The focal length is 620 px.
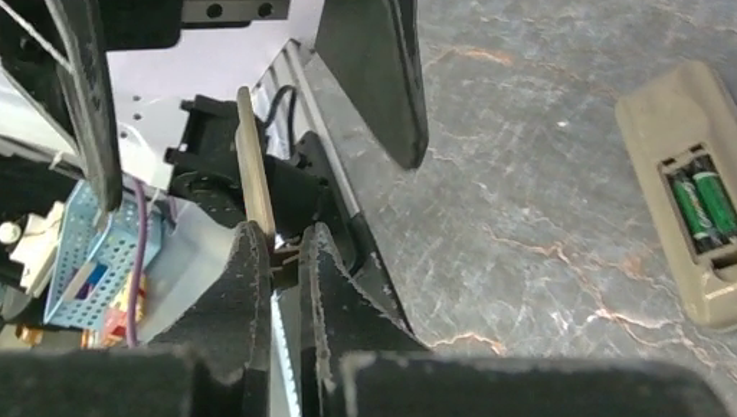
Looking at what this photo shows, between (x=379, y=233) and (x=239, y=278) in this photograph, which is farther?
(x=379, y=233)

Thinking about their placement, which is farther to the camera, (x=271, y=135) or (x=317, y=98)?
(x=271, y=135)

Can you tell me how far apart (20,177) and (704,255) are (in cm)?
142.7

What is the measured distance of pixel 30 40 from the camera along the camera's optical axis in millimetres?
175

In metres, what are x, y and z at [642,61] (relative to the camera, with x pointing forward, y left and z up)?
(0.368, -0.155, 0.085)

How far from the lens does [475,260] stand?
0.408 metres

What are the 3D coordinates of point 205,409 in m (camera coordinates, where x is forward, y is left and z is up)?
(0.037, 0.010, -0.012)

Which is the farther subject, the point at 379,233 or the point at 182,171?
the point at 379,233

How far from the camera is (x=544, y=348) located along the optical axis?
347 mm

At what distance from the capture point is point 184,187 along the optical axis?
472mm

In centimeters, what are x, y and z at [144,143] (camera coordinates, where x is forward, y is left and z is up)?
(45.2, 16.9, 4.9)

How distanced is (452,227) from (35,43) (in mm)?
308

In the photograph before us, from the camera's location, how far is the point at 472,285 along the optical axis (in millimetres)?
402

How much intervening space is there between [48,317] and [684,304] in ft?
2.628

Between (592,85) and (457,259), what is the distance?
5.38 inches

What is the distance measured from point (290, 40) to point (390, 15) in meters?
0.638

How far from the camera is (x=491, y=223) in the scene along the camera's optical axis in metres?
0.410

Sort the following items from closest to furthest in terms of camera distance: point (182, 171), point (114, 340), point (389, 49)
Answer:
point (389, 49) → point (182, 171) → point (114, 340)

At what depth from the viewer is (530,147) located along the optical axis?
0.408 metres

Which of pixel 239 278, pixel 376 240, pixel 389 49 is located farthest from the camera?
pixel 376 240

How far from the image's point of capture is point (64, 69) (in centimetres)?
17.0

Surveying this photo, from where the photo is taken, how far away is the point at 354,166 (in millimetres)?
559

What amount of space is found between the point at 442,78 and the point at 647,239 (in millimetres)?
232
